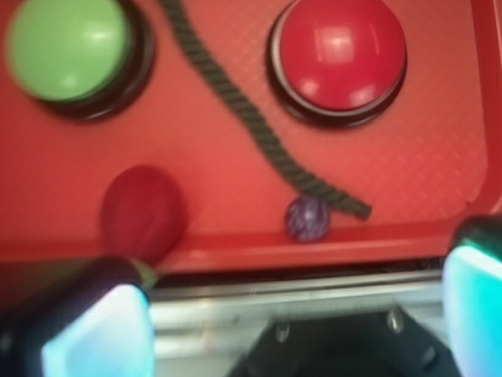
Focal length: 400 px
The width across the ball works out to 0.025m.
